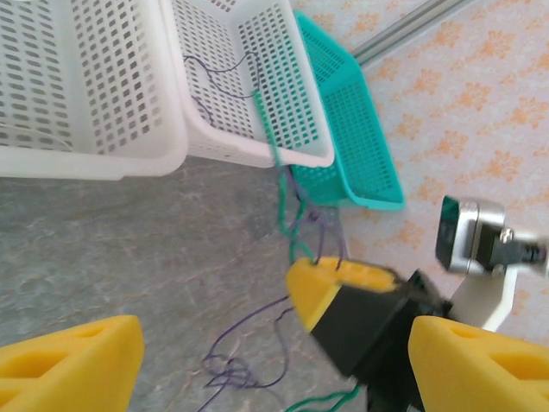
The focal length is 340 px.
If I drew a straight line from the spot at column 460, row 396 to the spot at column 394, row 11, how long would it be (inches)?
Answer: Roughly 30.3 in
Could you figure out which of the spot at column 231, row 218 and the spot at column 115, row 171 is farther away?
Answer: The spot at column 231, row 218
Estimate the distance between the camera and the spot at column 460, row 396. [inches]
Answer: Roughly 2.8 in
